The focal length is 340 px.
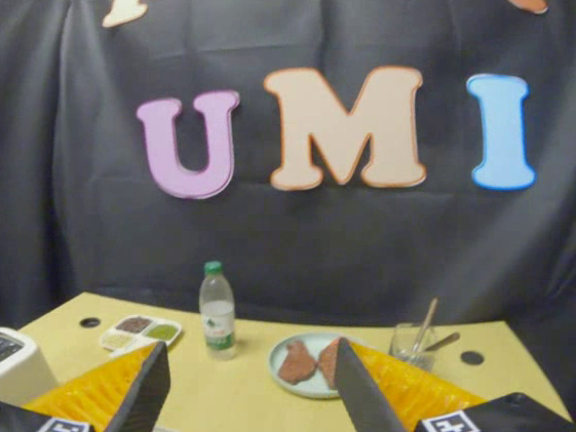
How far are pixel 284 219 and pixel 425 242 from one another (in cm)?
34.3

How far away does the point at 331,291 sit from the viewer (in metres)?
0.816

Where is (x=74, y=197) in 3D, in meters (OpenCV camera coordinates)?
(-0.644, -0.067, 0.874)

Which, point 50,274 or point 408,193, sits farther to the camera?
point 50,274

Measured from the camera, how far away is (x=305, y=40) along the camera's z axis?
690mm

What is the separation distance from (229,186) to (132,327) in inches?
17.54

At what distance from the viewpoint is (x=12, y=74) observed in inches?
26.45

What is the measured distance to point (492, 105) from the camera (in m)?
0.652

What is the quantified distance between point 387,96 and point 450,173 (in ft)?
0.799

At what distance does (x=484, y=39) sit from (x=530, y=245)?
0.600 m

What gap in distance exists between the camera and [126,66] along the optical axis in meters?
0.785

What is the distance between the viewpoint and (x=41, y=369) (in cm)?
32.7

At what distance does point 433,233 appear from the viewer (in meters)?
0.742

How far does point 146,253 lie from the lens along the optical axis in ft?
2.887

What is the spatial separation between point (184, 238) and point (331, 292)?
411 mm

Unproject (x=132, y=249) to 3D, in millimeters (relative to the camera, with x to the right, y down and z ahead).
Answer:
(-441, 111, 885)

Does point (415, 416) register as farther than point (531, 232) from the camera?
No

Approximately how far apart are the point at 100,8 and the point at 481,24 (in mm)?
1114

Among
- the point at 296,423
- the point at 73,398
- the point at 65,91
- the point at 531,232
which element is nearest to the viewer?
the point at 73,398

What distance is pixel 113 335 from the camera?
613mm

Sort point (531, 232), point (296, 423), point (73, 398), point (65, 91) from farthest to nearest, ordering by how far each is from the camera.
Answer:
point (65, 91) > point (531, 232) > point (296, 423) > point (73, 398)

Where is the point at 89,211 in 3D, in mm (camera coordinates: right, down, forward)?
(-596, -16, 892)

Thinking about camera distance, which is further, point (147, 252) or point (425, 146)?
point (147, 252)
